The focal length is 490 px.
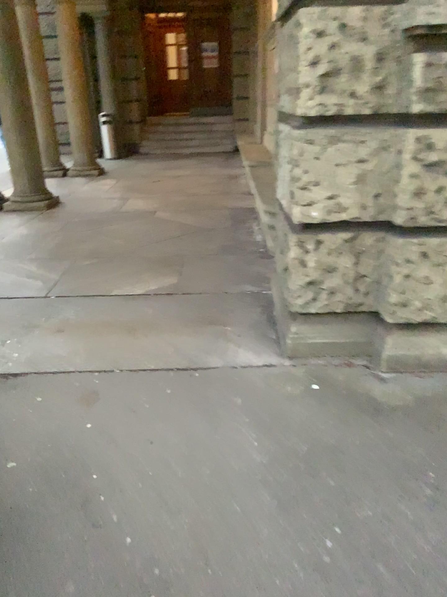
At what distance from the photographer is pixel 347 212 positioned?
2.50 m

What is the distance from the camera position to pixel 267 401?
2449 millimetres

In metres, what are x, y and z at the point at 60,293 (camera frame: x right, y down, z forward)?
(-1.23, 0.01, 3.76)

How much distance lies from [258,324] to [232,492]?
1.45 m

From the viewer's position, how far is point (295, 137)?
238 cm

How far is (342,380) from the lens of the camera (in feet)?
8.52

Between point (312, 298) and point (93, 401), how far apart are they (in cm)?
127

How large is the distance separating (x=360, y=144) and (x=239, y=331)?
1354 mm

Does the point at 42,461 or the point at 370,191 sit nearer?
the point at 42,461

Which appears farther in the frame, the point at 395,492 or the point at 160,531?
the point at 395,492

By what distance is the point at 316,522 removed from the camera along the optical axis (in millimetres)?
1764

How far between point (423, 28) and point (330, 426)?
5.84ft

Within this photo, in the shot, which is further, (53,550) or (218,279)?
(218,279)

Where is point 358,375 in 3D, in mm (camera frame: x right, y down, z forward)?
(723, 443, 2625)

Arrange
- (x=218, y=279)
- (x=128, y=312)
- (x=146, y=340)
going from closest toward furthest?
(x=146, y=340) → (x=128, y=312) → (x=218, y=279)

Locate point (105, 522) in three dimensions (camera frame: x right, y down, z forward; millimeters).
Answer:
(-425, 831, 1784)

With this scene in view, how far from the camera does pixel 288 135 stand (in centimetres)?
243

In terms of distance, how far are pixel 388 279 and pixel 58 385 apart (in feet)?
6.00

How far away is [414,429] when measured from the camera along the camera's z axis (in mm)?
2207

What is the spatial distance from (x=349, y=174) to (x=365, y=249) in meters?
0.40

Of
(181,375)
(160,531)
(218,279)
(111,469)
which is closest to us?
(160,531)

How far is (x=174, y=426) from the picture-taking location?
2281 mm

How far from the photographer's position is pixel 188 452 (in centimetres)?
212
